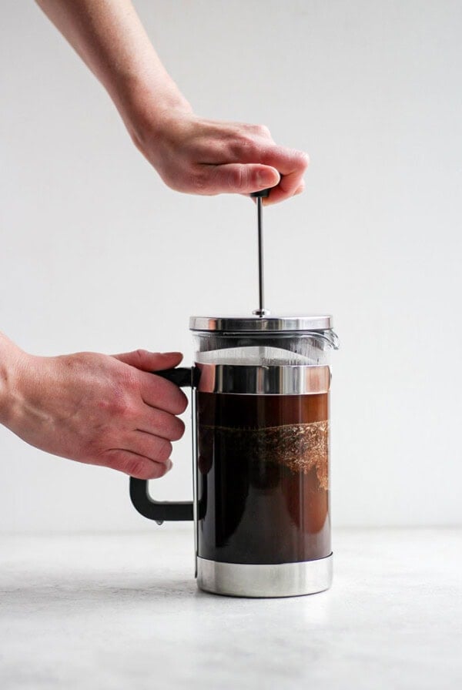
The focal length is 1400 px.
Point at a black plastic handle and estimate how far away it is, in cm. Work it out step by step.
Location: (142, 485)
Edge pixels: (156, 522), (179, 366)
Span in the image = √((179 − 156)² + (522 − 366)²) = 158 px
Real span ≈ 12.4 cm
Distance from the camera = focal length × real span / span in the image = 1400 × 12.4 / 158 = 109.9 cm
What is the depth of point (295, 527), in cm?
106.0
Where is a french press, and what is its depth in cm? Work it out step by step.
Location: (256, 452)
Edge pixels: (253, 594), (259, 199)
Span in the image = √((259 − 253)² + (594 − 199)²) = 395 px
Real span ≈ 29.8 cm
Distance from the camera = focal length × real span / span in the image = 1400 × 29.8 / 395 = 105.6 cm
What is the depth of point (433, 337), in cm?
140.0
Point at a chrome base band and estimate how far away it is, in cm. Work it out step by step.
Location: (265, 578)
Edge pixels: (197, 578), (331, 577)
Span in the image = √((331 − 197)² + (578 − 577)²) = 134 px
Real span ≈ 10.2 cm
Distance from the camera = focal length × real span / span in the image = 1400 × 10.2 / 134 = 106.6 cm
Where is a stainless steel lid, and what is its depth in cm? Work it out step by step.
Location: (260, 324)
Edge pixels: (189, 324), (331, 323)
Span in the image = √((331 − 189)² + (324 − 323)²) = 142 px
Real span ≈ 10.5 cm
Distance from the camera = focal length × real span / span in the image = 1400 × 10.5 / 142 = 103.5 cm
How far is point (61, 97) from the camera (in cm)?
135.6
